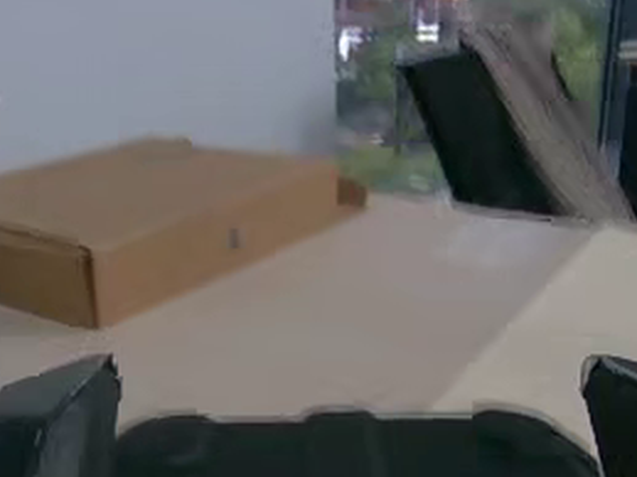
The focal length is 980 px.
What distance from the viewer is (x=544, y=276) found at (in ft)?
1.966

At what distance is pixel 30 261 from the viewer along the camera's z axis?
19.63 inches

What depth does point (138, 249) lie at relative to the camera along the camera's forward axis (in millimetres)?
501

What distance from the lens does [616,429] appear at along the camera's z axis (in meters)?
0.097

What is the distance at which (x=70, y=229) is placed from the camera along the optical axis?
505 millimetres

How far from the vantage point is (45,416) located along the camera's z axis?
0.075 metres

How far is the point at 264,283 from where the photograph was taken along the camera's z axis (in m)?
0.570

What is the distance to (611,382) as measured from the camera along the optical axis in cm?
9.9
